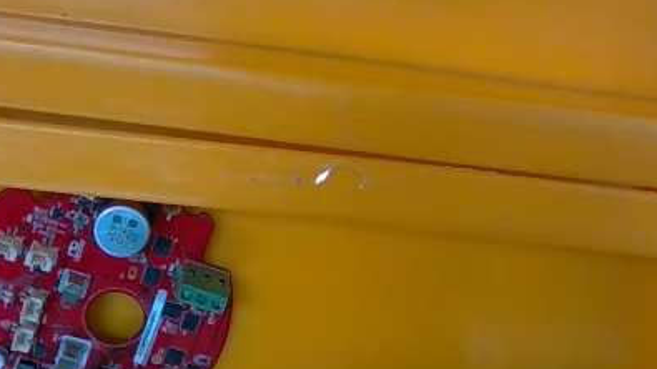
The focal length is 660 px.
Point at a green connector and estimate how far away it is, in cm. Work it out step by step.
Pixel: (203, 288)
Opposite edges: (176, 283), (230, 295)
Size in the image = sqrt((230 - 176)^2 + (295 - 283)^2) = 55 px
Physical size ≈ 1.7 cm
Distance = focal length * physical size / size in the image = 660 * 1.7 / 55 = 20.4 cm
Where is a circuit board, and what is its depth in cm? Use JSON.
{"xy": [20, 288], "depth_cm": 20.7}
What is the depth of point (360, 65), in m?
0.19
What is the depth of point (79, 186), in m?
0.15
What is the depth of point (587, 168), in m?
0.14
